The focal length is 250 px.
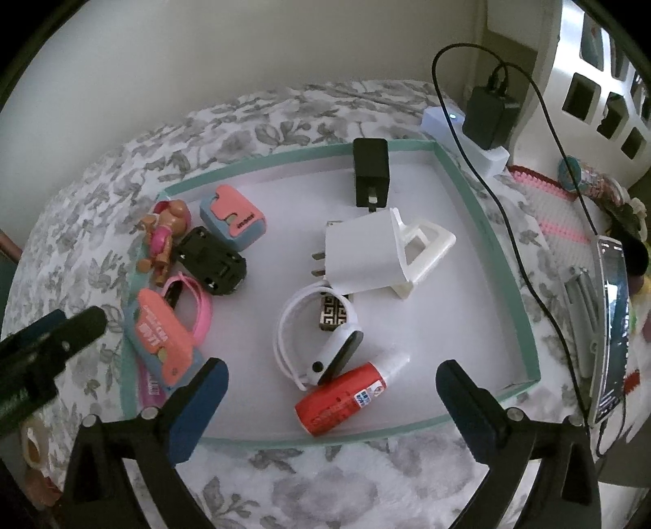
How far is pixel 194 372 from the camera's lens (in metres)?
0.132

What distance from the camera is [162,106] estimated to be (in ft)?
1.126

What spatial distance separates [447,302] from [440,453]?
0.347ft

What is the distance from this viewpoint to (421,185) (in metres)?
0.211

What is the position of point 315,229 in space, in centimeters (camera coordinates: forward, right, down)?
(19.8, -1.2, -4.6)

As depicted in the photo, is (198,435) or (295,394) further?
(295,394)

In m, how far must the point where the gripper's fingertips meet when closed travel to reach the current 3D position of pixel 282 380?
0.046

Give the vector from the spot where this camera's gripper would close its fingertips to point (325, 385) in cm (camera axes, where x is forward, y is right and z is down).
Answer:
(0.1, -0.4, 1.8)

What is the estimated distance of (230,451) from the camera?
0.441ft

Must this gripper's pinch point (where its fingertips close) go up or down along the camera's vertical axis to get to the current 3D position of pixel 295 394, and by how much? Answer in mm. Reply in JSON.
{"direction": "down", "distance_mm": 32}

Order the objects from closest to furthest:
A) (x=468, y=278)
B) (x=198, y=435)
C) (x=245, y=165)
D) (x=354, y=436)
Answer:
(x=198, y=435) < (x=354, y=436) < (x=468, y=278) < (x=245, y=165)

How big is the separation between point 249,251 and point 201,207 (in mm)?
68

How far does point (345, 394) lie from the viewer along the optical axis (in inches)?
4.92

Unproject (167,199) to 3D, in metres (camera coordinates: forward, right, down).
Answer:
(0.215, -0.173, -0.094)

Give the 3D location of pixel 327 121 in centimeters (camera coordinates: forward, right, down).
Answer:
(27.2, -0.3, -21.2)

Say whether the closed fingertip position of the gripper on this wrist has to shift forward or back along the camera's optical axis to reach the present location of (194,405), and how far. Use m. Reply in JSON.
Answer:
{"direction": "back", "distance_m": 0.057}

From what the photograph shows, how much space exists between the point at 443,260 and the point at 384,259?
80 mm

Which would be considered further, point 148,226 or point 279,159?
point 279,159

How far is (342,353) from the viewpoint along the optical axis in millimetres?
123

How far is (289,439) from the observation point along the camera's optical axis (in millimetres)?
135

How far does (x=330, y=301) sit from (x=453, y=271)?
97 millimetres

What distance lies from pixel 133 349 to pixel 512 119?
0.407 metres

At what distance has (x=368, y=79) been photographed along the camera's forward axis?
0.368 metres

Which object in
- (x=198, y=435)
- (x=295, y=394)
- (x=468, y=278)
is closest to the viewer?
(x=198, y=435)

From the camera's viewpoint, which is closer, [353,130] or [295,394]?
[295,394]

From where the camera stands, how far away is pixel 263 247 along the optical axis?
0.195 m

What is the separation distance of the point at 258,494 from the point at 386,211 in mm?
198
